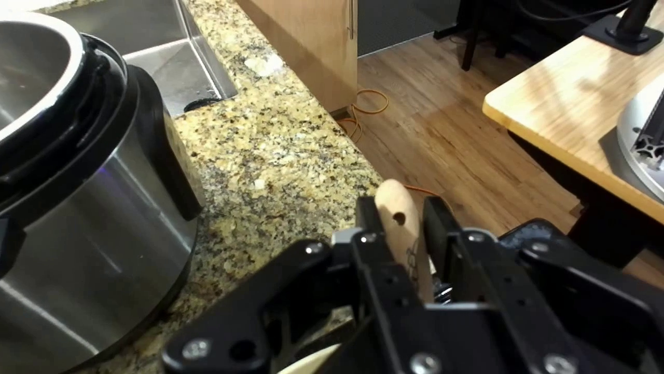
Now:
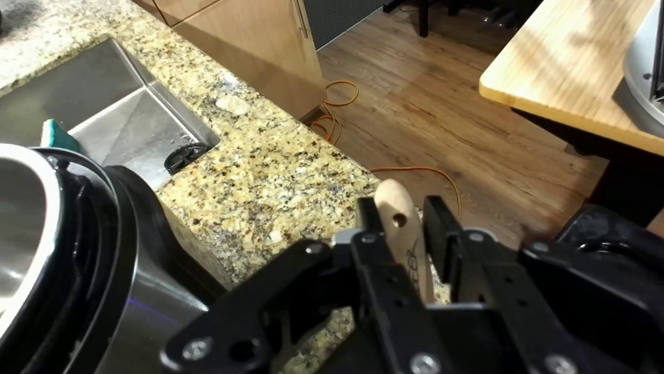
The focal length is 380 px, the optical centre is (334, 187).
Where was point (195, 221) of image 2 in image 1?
[193, 154]
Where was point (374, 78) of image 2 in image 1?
[407, 96]
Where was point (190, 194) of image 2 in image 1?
[196, 130]
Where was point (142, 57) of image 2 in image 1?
[193, 7]
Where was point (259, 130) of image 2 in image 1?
[275, 93]
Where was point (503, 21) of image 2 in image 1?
hidden
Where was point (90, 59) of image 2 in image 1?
[146, 1]
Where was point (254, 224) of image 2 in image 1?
[244, 169]
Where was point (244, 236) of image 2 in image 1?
[232, 177]
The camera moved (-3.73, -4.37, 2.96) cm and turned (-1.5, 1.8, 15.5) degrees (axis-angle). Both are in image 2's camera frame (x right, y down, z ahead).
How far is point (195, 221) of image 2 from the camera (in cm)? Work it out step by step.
Match in image 1: (193, 154)
Lens distortion: small
With the camera's turn undone = (193, 154) rotated by (1.5, -1.8, -15.5) degrees = (174, 185)
Parallax in y = 185 - 221 = -36 px
Pixels from centre = 185 - 187 = -2 px
Depth = (focal length * move down - pixels from centre * move ahead) / parallax = (380 * (-4.37) - (-2) * 2.96) / (-36) = (-1660.6 - (-5.92)) / (-36) = -1654.68 / (-36) = 46.0 cm
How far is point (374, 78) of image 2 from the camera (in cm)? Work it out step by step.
Match in image 1: (407, 96)
Lens distortion: small
With the camera's turn undone = (407, 96) rotated by (1.5, -1.8, -15.5) degrees = (367, 71)
Parallax in x = 367 - 374 = -7 px, too small to triangulate
Depth: about 190.4 cm
